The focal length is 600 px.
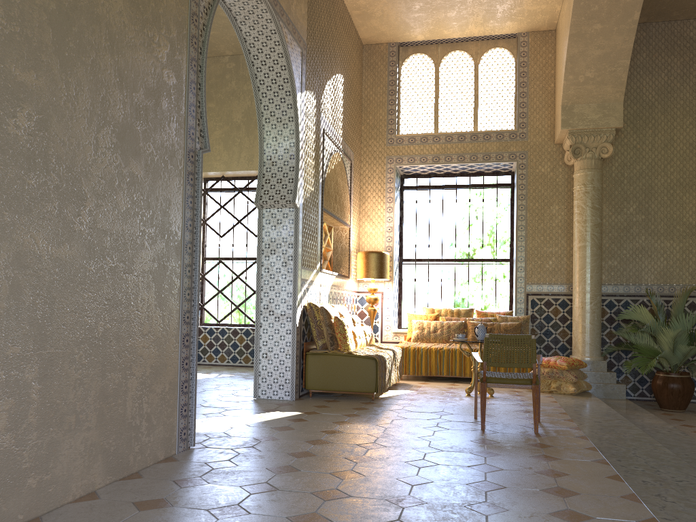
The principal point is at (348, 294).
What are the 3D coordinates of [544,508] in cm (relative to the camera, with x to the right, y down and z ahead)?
(148, 161, 453)

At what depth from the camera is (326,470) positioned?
18.0 feet

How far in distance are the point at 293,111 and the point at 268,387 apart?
4438 mm

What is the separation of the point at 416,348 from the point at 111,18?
30.8 feet

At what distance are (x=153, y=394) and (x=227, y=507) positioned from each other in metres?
1.59

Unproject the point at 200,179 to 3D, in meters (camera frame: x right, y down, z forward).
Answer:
(-1.55, -1.21, 6.32)

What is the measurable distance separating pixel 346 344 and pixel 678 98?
30.8 feet

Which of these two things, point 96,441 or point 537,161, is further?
point 537,161

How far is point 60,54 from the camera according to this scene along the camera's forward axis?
427cm

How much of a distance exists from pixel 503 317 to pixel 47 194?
1084 cm

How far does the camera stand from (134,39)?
5167mm

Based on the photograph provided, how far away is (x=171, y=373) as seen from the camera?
586cm

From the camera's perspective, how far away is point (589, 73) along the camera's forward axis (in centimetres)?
1209

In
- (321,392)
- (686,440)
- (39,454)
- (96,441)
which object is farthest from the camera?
(321,392)

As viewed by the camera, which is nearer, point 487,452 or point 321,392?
point 487,452

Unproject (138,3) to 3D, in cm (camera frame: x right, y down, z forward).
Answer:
(-181, -252, 522)

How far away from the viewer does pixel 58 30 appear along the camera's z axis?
13.9ft

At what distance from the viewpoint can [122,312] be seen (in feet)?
16.5

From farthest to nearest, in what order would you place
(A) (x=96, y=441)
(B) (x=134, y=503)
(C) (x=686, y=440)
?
1. (C) (x=686, y=440)
2. (A) (x=96, y=441)
3. (B) (x=134, y=503)

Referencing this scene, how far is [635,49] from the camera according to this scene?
13366mm

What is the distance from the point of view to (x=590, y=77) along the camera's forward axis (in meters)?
12.2

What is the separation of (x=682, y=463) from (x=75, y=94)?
21.1 feet

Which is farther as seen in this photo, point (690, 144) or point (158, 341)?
point (690, 144)
